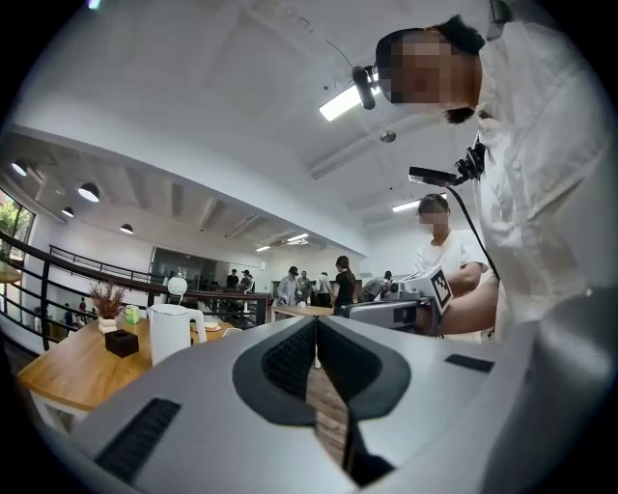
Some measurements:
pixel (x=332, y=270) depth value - 5.346 meters
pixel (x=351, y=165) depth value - 2.778 meters
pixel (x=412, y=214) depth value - 3.763 meters
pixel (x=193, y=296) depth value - 1.221 meters
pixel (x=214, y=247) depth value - 6.040 meters
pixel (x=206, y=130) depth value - 1.482 meters
